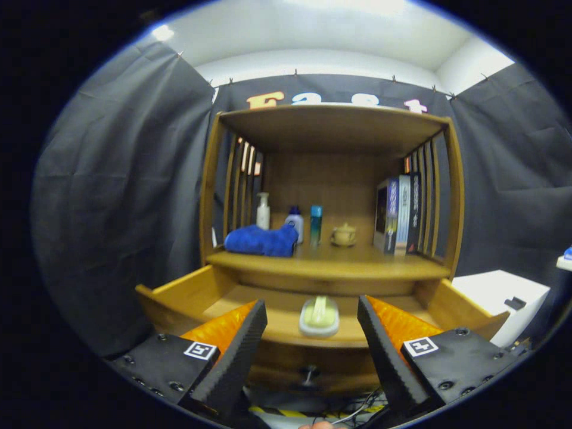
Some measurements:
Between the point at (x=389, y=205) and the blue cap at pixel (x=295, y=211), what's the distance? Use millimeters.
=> They're about 325 millimeters apart.
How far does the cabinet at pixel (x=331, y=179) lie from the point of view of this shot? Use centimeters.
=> Somewhere near 74.4 centimeters.
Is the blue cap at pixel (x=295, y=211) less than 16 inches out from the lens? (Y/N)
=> N
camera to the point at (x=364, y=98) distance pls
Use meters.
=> Roughly 1.097 meters from the viewpoint.
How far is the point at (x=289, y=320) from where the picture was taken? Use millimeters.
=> It's 371 millimeters away.
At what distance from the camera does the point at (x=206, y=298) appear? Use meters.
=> That's 0.392 meters.
